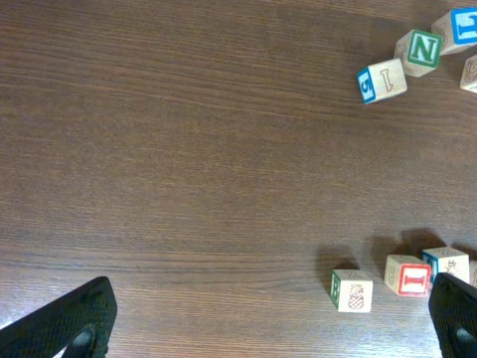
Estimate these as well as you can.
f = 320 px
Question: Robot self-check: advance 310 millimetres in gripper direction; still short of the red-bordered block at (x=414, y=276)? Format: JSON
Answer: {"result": false}

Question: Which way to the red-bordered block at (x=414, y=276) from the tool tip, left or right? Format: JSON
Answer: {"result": "right"}

